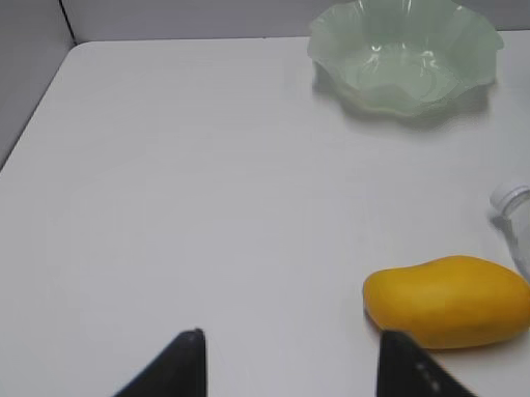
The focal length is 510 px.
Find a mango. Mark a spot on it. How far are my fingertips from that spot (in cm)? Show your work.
Where the fingertips would meet: at (290, 381), depth ≈ 12.0 cm
Mango: at (455, 301), depth ≈ 34.4 cm
Ahead = object depth - fingertip depth = 34.4 - 12.0 = 22.4 cm
Right of the fingertips ≈ 11.6 cm
Down from the fingertips ≈ 1.2 cm
Straight-line distance = √(ahead² + right² + down²) = √(22.4² + 11.6² + 1.2²) = 25.3 cm
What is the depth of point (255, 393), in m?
0.356
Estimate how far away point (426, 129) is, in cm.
54.3
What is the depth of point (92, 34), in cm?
68.2
